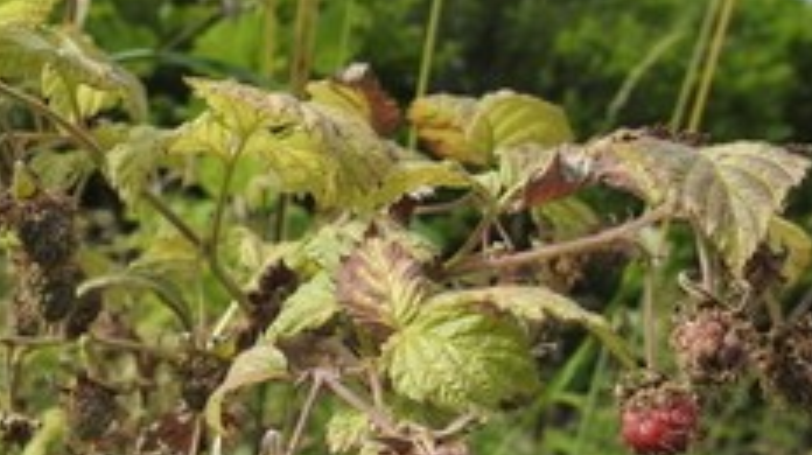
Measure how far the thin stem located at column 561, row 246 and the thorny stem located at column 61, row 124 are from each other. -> 9.2 cm.
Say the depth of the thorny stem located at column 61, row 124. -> 31.2 cm.
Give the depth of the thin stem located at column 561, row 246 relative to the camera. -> 30.6 cm.
